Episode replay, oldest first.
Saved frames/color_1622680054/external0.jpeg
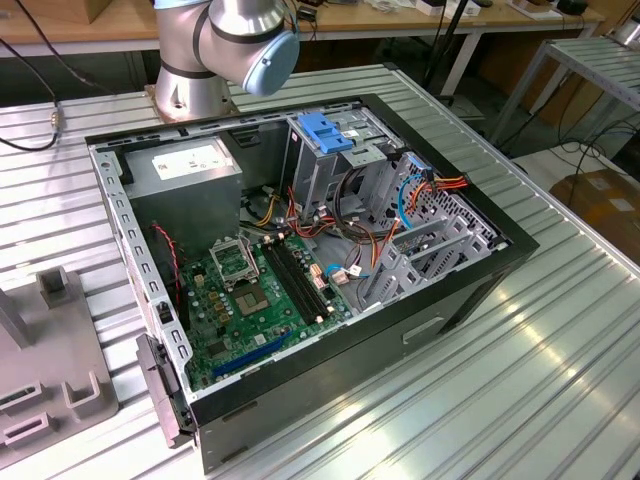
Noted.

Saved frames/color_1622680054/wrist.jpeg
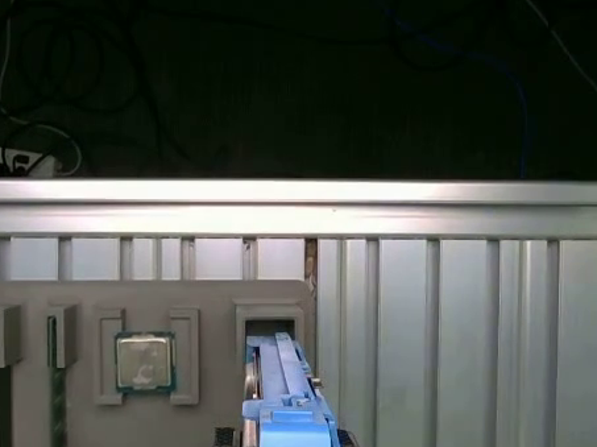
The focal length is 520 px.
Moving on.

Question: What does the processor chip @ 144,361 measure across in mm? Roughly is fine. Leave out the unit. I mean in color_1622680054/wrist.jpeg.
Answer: 35

